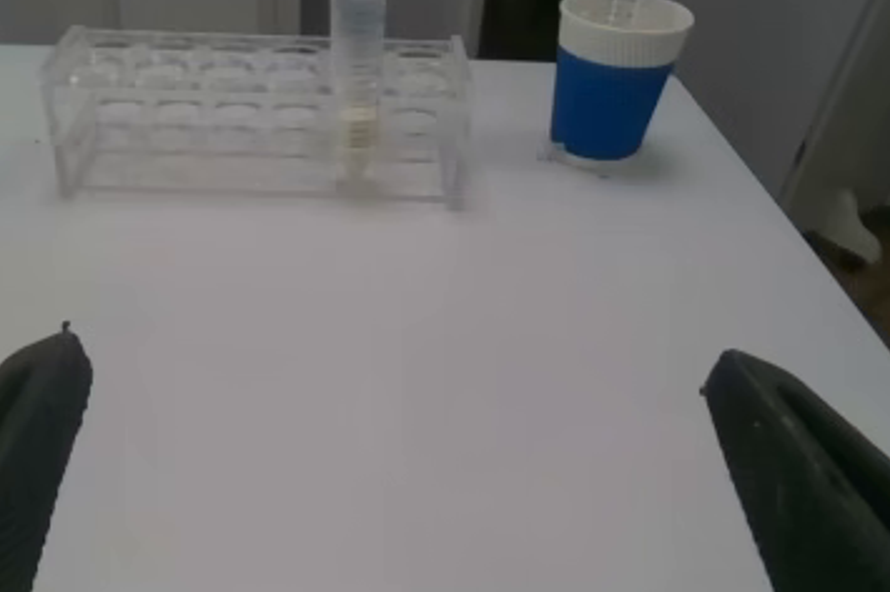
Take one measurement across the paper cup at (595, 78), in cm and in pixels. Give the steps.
Physical size ≈ 6.4 cm
Edge pixels: (557, 76), (664, 84)
Size in the image = √((664 − 557)² + (84 − 76)²) = 107 px
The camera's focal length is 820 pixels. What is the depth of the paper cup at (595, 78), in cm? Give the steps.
Depth = focal length × physical size / size in the image = 820 × 6.4 / 107 = 49.0 cm
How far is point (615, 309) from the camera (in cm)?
40.7
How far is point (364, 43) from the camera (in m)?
0.44
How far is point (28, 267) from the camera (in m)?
0.43
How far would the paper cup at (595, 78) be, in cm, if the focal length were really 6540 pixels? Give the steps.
Depth = focal length × physical size / size in the image = 6540 × 6.4 / 107 = 391.2 cm
